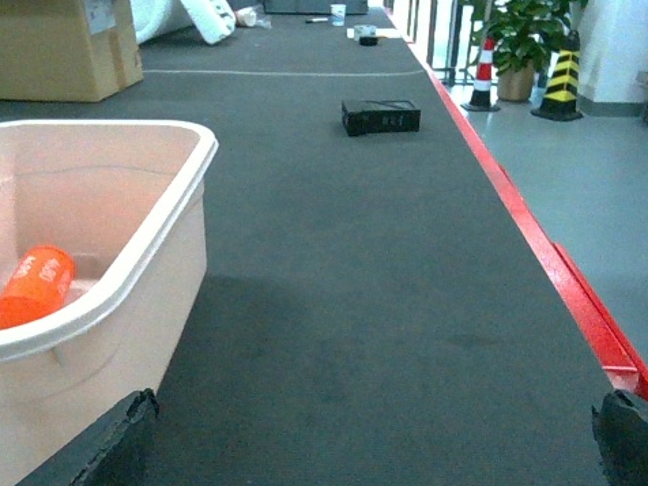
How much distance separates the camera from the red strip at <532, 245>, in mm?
629 mm.

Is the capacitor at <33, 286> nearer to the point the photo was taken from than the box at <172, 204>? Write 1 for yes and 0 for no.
0

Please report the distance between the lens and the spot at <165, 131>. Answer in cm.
49.6 cm.

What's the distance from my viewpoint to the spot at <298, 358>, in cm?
44.2 cm.

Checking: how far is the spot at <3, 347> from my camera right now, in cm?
22.3 cm.

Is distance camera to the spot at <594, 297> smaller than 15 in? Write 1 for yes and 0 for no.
0

